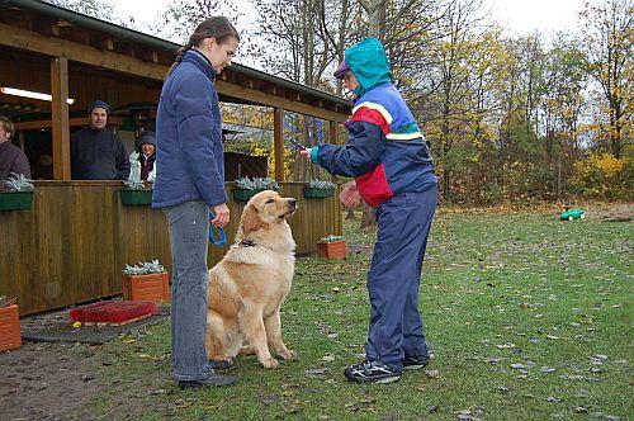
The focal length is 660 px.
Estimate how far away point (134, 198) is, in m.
7.648
